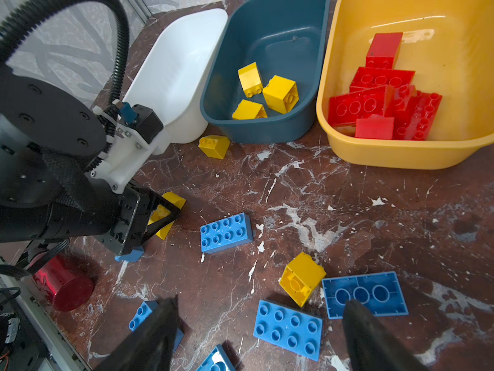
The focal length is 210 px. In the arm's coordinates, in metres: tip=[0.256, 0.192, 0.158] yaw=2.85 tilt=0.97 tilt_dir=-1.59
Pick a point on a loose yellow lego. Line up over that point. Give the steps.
Loose yellow lego: pixel (302, 278)
Where the gripper would land: (304, 302)
Error right in the picture: about 0.003 m
Error up in the picture: about 0.020 m
Picture right, in the arm's axes = (cos(yaw), sin(yaw)) = (cos(2.85), sin(2.85)) = (-0.958, 0.287)
Picture up, in the arm's axes = (-sin(yaw), cos(yaw)) = (-0.287, -0.958)
Move = error right * picture right + error up * picture up = 0.003 * (-0.958, 0.287) + 0.020 * (-0.287, -0.958) = (-0.009, -0.018) m
Target = tip + move = (0.256, 0.192) + (-0.009, -0.018) = (0.247, 0.174) m
Length of the move = sqrt((-0.009)^2 + (-0.018)^2) = 0.02012 m
Lined up already (within 0.02 m)? 0.02012 >= 0.02, so no
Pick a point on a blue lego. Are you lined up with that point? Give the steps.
Blue lego: pixel (287, 328)
Where the gripper would land: (304, 302)
Error right in the picture: about -0.017 m
Error up in the picture: about -0.021 m
Picture right, in the arm's axes = (cos(yaw), sin(yaw)) = (cos(2.85), sin(2.85)) = (-0.958, 0.287)
Picture up, in the arm's axes = (-sin(yaw), cos(yaw)) = (-0.287, -0.958)
Move = error right * picture right + error up * picture up = -0.017 * (-0.958, 0.287) + (-0.021) * (-0.287, -0.958) = (0.022, 0.015) m
Target = tip + move = (0.256, 0.192) + (0.022, 0.015) = (0.278, 0.207) m
Length of the move = sqrt(0.022^2 + 0.015^2) = 0.027 m
Lined up (within 0.02 m)? 0.027 >= 0.02, so no
